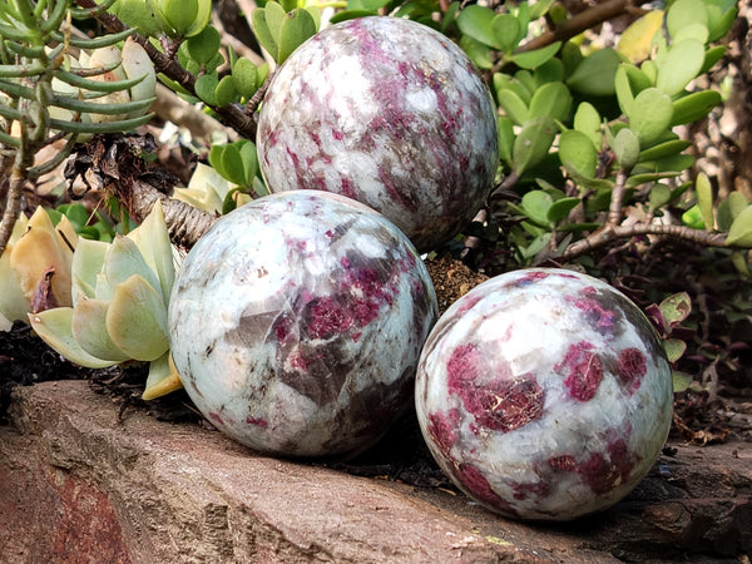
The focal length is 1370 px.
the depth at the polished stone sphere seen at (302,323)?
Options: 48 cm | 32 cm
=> 32 cm
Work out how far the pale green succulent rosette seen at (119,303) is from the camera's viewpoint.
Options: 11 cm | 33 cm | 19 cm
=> 33 cm
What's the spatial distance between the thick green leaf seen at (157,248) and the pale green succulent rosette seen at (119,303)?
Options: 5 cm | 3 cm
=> 3 cm
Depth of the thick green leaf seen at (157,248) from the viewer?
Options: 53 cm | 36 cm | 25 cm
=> 36 cm
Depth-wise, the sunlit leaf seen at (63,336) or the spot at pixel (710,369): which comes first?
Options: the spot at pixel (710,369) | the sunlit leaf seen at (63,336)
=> the sunlit leaf seen at (63,336)
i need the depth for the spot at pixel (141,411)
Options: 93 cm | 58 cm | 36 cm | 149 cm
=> 36 cm
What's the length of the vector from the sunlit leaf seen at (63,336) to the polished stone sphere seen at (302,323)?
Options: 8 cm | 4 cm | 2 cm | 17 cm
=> 8 cm
